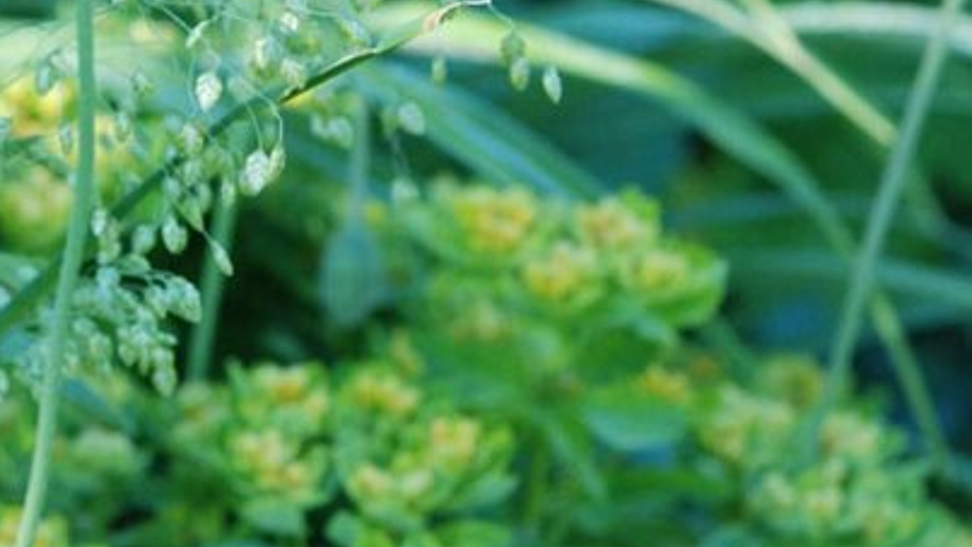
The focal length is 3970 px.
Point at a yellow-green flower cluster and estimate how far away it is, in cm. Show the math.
Location: (336, 446)
Edge pixels: (172, 432), (507, 463)
Size in the image = sqrt((507 - 172)**2 + (463 - 432)**2) = 336 px
Actual size ~ 4.9 cm
Depth = focal length * actual size / size in the image = 3970 * 4.9 / 336 = 57.9 cm
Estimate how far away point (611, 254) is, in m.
0.622
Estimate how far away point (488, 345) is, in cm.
62.1
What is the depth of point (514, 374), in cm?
61.4
